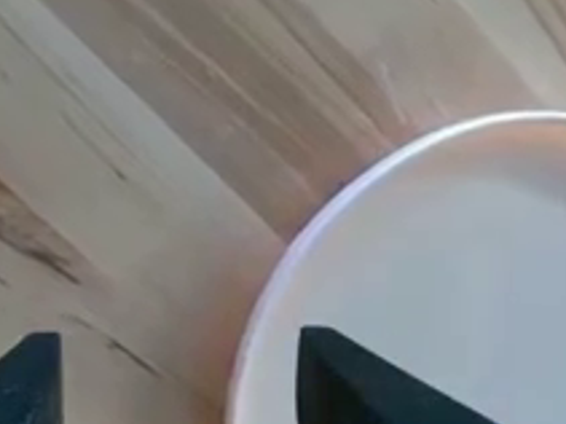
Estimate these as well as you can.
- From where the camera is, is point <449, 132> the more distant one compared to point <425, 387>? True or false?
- True.
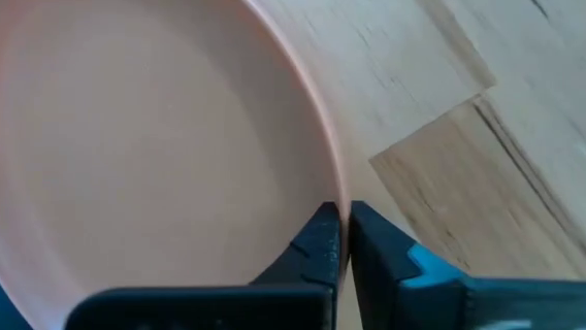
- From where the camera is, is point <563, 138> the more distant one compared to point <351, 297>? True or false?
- False.
